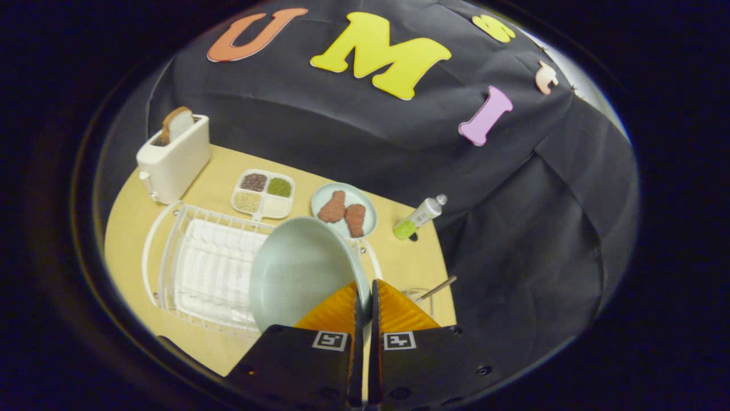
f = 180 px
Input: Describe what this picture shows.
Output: A gripper holds a pale green bowl over a light yellow table with a toaster, a white dish rack, a divided dish, a plate of brown food and a small bottle, in front of a dark cloth with colourful letters.
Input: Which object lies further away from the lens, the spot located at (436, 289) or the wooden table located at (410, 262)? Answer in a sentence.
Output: Of the spot located at (436, 289) and the wooden table located at (410, 262), the one farther from the camera is the wooden table.
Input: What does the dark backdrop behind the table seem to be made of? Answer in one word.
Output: Fabric
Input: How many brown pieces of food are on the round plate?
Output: There are two brown pieces on the plate.
